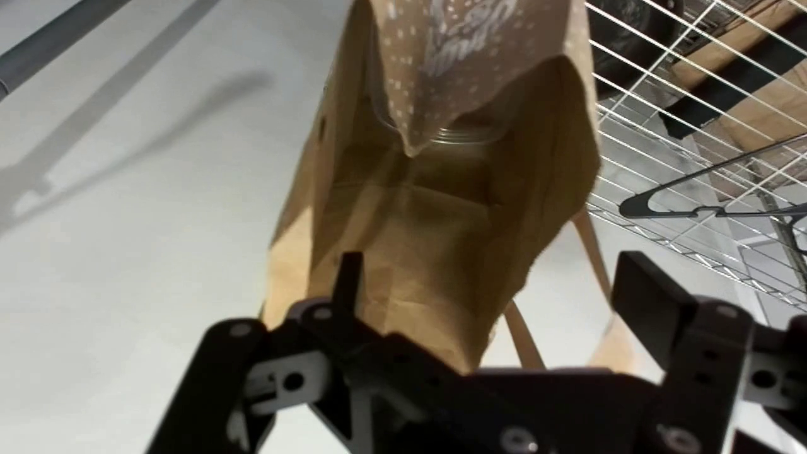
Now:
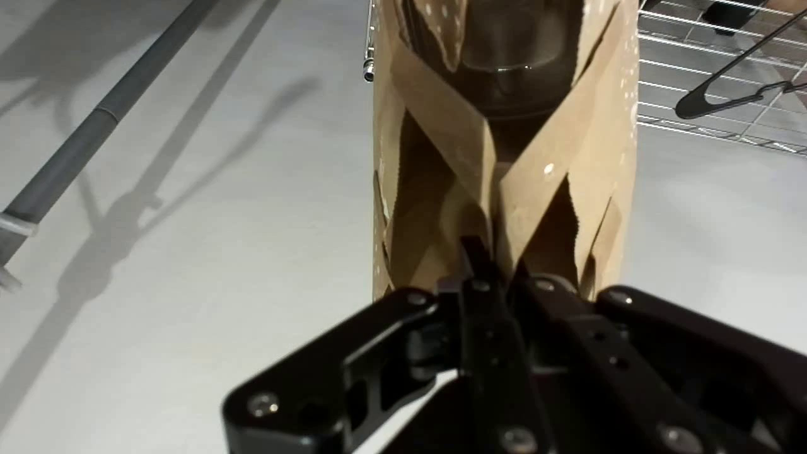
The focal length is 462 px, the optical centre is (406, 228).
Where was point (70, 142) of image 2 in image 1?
out of view
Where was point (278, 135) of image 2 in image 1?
[211, 134]
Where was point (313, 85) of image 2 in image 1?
[264, 83]
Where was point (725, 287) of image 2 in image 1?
hidden
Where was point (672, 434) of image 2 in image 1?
on the gripper
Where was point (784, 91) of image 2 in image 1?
[717, 214]
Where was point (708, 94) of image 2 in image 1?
[652, 201]
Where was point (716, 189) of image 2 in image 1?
hidden
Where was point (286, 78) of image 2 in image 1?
[236, 68]
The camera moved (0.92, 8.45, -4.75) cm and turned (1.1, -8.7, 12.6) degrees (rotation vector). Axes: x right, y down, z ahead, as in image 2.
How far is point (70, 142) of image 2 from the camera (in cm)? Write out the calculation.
Same point in image 1: out of view, so can't triangulate
Depth by eye ≈ 49.9 cm
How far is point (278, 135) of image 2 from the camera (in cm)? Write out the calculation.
Same point in image 1: (211, 134)
Lens distortion: small
Without the rotation = (211, 134) rotated by (-1.1, 8.7, -12.6) degrees = (275, 183)
Parallax in y = 183 − 135 = 48 px
Pixels from centre = 183 − 228 = -45 px
Depth = (focal length × move down − pixels from centre × move ahead) / parallax = (462 × 8.45 − (-45) × (-4.75)) / 48 = (3903.9 − 213.75) / 48 = 3690.15 / 48 = 76.9 cm
